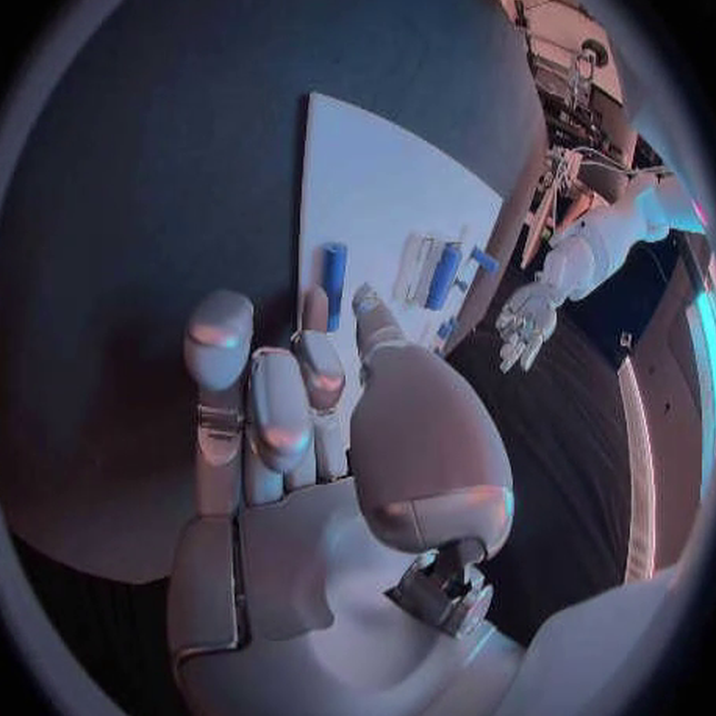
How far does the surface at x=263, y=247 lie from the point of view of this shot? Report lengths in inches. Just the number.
4.2
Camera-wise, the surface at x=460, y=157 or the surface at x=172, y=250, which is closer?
surface at x=172, y=250
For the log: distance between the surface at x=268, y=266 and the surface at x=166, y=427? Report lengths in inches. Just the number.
4.9
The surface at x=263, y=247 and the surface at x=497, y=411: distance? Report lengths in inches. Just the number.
45.9
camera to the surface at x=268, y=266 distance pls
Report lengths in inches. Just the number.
4.5
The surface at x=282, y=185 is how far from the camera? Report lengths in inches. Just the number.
3.7
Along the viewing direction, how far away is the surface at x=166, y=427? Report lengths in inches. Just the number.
4.5
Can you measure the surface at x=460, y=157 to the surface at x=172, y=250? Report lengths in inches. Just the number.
10.0
